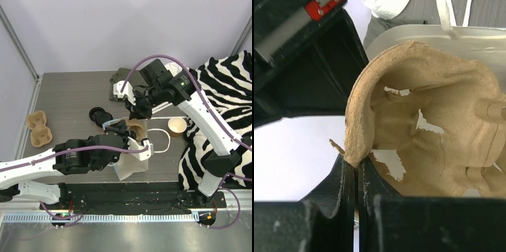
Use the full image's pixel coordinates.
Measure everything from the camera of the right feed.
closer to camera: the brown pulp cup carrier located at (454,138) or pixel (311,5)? pixel (311,5)
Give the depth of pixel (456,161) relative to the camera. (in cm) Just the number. 18.0
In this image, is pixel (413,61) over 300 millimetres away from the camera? no
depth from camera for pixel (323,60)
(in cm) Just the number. 13.6
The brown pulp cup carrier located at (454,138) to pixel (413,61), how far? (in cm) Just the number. 7.6
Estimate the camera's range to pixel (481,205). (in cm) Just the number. 3.5
